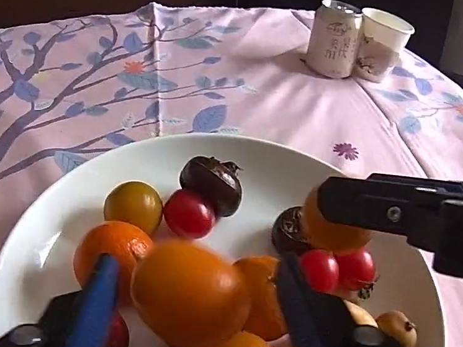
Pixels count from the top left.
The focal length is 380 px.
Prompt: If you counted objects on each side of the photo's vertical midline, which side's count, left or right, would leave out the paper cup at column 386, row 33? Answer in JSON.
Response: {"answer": "left"}

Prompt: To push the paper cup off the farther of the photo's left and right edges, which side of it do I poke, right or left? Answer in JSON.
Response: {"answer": "right"}

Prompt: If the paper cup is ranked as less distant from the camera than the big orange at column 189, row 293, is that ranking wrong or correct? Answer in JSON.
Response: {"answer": "wrong"}

